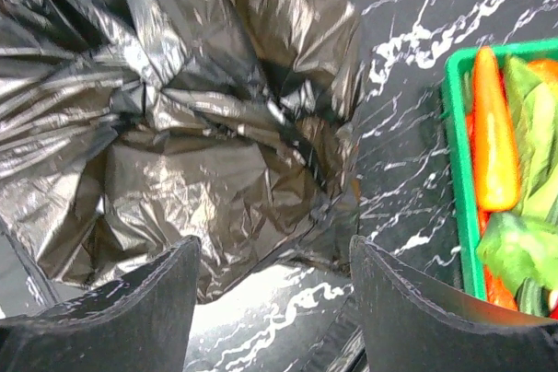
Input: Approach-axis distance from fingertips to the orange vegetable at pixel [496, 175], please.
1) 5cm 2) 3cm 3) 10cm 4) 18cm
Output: 4
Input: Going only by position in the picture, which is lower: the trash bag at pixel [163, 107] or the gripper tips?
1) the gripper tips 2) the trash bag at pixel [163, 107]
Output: 1
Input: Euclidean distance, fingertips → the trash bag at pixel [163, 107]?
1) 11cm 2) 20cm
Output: 1
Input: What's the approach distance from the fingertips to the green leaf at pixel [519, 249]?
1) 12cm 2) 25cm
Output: 1
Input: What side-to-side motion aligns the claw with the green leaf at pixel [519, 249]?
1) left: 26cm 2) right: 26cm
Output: 2
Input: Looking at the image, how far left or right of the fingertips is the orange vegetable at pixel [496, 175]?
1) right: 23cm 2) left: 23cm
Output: 1
